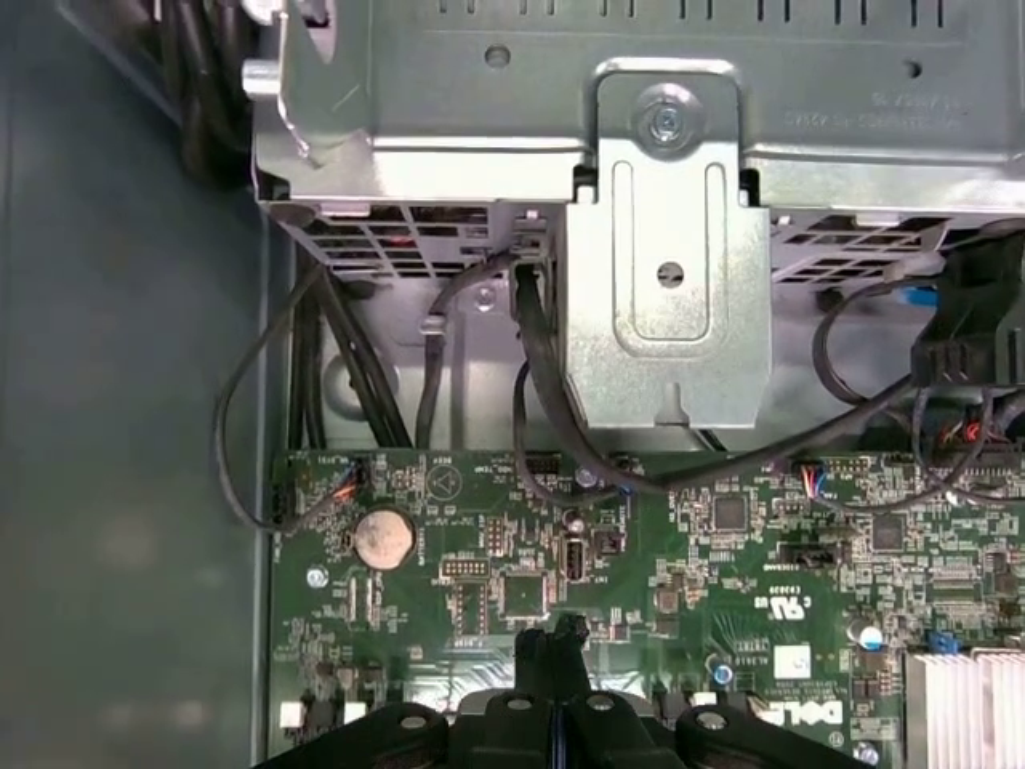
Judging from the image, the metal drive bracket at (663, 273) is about nine centimetres long.
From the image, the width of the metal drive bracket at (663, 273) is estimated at five centimetres.
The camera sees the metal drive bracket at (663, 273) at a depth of fifteen centimetres.
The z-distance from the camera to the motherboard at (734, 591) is twenty-three centimetres.
